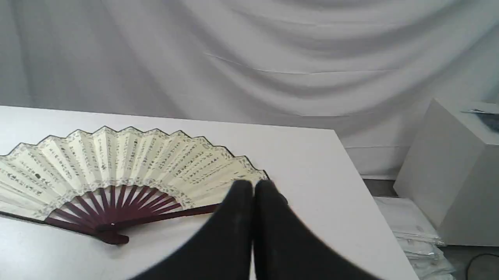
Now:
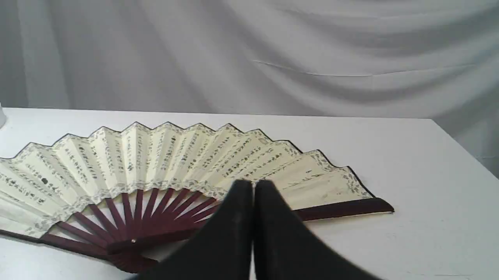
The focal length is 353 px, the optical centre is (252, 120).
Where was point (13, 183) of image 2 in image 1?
[14, 178]
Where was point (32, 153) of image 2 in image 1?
[24, 152]
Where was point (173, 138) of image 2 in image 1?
[135, 141]
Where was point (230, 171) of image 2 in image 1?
[179, 172]
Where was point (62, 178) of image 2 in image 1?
[52, 175]
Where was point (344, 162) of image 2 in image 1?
[262, 165]
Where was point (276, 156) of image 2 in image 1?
[214, 160]
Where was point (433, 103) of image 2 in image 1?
[357, 100]
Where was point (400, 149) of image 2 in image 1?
[304, 155]
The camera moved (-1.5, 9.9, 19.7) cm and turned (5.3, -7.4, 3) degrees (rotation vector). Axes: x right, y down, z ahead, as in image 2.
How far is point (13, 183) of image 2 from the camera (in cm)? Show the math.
In image 1: (14, 178)
Lens distortion: small
With the camera's turn undone = (14, 178) rotated by (-5.3, 7.4, -3) degrees = (75, 217)
Disparity in x = 75 - 13 = 62 px
Pixels from centre = 75 - 252 = -177 px
Depth = (focal length · move right - pixels from centre · move ahead) / disparity = (353 · (-1.5) - (-177) · 19.7) / 62 = (-529.5 - (-3486.9)) / 62 = 2957.4 / 62 = 47.7 cm
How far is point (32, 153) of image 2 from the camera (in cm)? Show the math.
In image 1: (24, 152)
Lens distortion: small
With the camera's turn undone = (24, 152) rotated by (-5.3, 7.4, -3) degrees = (84, 192)
Disparity in x = 84 - 32 = 52 px
Pixels from centre = 84 - 252 = -168 px
Depth = (focal length · move right - pixels from centre · move ahead) / disparity = (353 · (-1.5) - (-168) · 19.7) / 52 = (-529.5 - (-3309.6)) / 52 = 2780.1 / 52 = 53.5 cm
